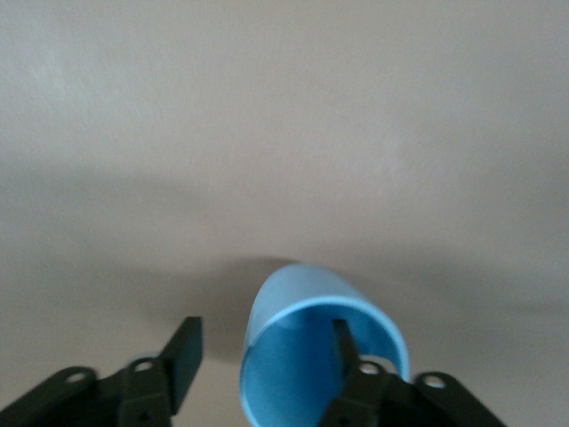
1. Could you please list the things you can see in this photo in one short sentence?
A blue cup and two black gripper fingers are in view on a plain, pale surface.
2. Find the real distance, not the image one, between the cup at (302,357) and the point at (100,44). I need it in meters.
0.236 m
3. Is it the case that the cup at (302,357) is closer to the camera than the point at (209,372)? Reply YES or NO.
YES
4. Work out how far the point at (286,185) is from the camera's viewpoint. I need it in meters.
0.239 m
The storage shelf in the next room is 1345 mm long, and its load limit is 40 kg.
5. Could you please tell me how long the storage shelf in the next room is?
1345 mm long
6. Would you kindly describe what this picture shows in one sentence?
Two black gripper fingers are at the bottom of the picture, one of them reaching into the open end of a blue cup on a plain, pale surface.
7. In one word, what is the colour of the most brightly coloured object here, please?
Blue
